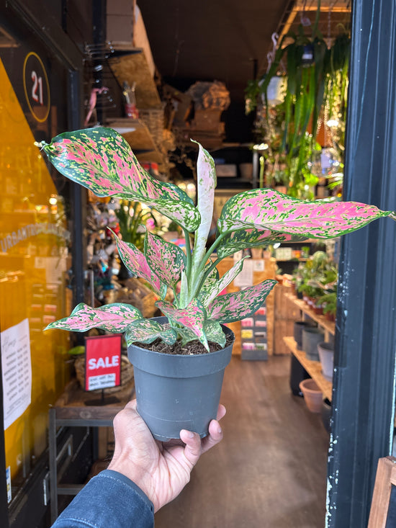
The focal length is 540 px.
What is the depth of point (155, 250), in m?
0.722
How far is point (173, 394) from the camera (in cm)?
69.9
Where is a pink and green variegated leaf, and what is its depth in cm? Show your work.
Position in the image: (116, 173)
Opposite edges: (54, 138), (198, 217)
Apparent size = √((198 − 54)² + (217 − 138)²) = 164 px
Real size ≈ 18.2 cm
Distance from the camera = focal length × real size ÷ apparent size = 540 × 18.2 ÷ 164 = 59.9 cm
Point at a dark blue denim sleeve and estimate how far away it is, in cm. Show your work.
Position in the image: (108, 505)
Opposite edges: (63, 510), (150, 500)
Apparent size = √((150 − 63)² + (510 − 500)²) = 88 px
Real size ≈ 10.9 cm
Distance from the camera = focal length × real size ÷ apparent size = 540 × 10.9 ÷ 88 = 66.9 cm
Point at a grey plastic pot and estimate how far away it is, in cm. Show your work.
Position in the image: (178, 389)
Opposite edges: (138, 410), (230, 359)
Apparent size = √((230 − 138)² + (410 − 359)²) = 105 px
Real size ≈ 13.7 cm
Distance from the camera = focal length × real size ÷ apparent size = 540 × 13.7 ÷ 105 = 70.5 cm
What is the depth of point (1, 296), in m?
1.045
